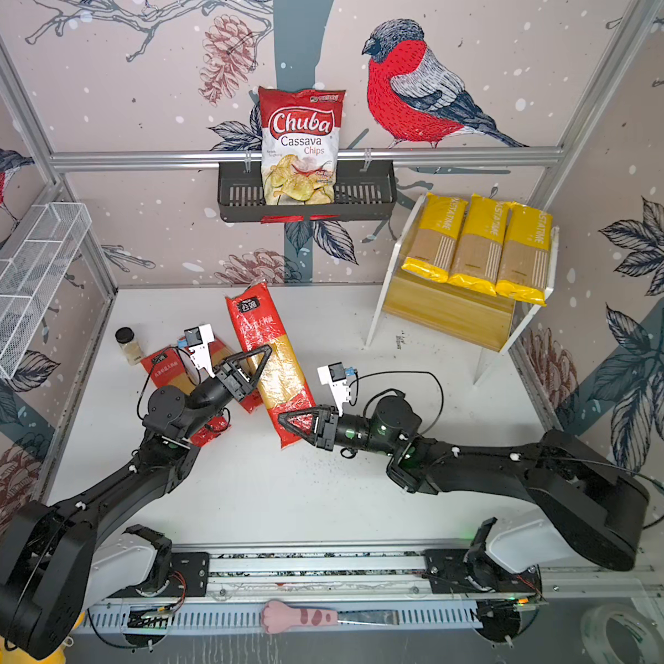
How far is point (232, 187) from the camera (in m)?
0.962
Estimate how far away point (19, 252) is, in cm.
80.7
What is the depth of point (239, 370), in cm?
66.0
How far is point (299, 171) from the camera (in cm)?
89.0
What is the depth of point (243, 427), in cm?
94.6
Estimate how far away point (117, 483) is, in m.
0.526
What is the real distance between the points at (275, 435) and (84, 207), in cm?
67.1
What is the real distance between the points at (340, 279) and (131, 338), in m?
0.642
